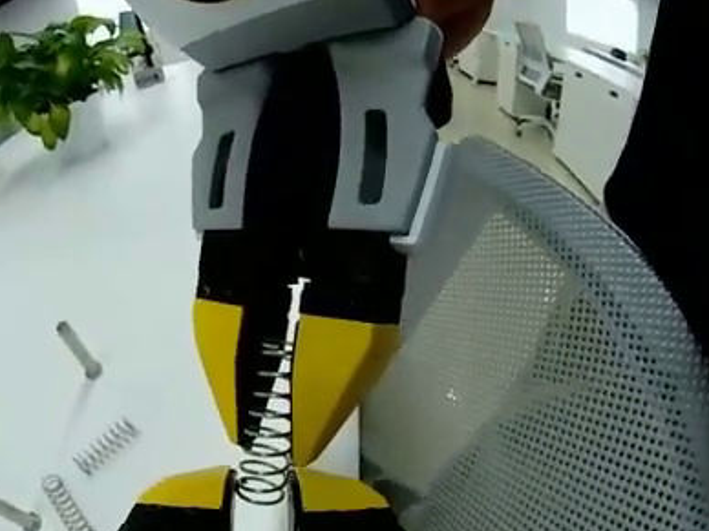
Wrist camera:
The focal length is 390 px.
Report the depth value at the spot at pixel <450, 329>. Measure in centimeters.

26.0 cm

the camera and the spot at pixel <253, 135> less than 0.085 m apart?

no

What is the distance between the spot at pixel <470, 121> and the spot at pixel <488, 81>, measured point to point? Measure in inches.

59.4 in

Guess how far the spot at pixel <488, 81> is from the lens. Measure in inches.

156.2 in

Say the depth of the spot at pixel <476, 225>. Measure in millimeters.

231 mm

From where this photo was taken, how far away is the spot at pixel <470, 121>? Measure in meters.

2.973 m

